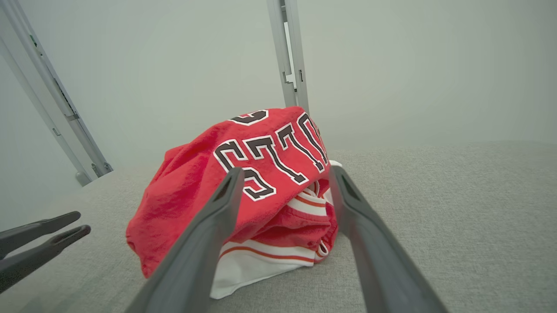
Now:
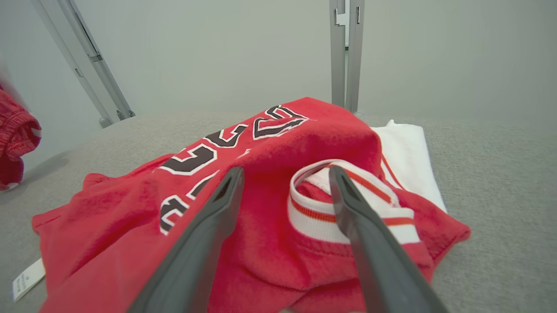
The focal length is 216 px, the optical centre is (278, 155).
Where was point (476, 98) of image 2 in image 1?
[398, 128]
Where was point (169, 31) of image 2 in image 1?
[146, 91]
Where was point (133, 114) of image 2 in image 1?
[109, 165]
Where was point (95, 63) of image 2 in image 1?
[71, 121]
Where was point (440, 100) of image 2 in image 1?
[372, 132]
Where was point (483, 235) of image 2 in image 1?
hidden
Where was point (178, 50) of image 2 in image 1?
[154, 107]
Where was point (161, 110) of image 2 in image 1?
[138, 160]
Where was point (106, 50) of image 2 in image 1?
[84, 109]
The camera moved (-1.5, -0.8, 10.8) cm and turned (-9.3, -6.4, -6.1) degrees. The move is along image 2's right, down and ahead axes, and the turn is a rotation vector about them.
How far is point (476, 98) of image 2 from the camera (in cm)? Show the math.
Same point in image 1: (398, 128)
Lens distortion: too large to triangulate
Depth by eye ~ 50.5 cm
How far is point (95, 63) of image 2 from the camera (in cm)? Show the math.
Same point in image 1: (71, 121)
Lens distortion: too large to triangulate
Depth by eye ~ 93.2 cm
